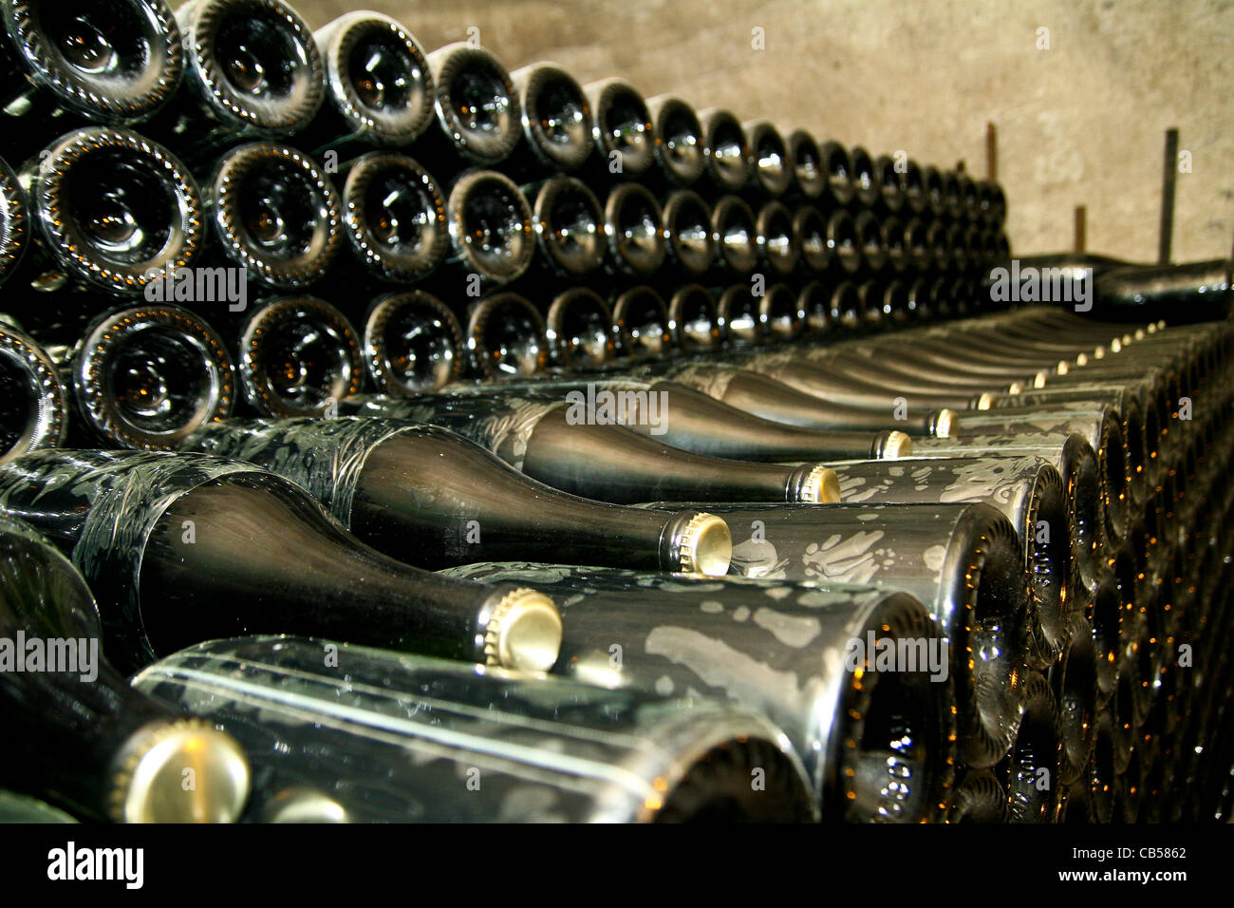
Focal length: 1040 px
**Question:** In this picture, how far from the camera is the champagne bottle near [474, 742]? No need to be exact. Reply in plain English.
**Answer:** It's 10 inches away.

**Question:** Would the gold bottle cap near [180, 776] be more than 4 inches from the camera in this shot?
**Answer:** Yes

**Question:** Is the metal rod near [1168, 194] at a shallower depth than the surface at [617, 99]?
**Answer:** No

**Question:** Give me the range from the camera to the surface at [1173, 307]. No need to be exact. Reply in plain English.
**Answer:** I'd say 71 inches.

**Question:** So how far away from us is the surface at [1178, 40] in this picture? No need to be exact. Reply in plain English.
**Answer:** Close to 97 inches.

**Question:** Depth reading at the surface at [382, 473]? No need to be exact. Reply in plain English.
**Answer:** The surface at [382, 473] sits about 18 inches away.

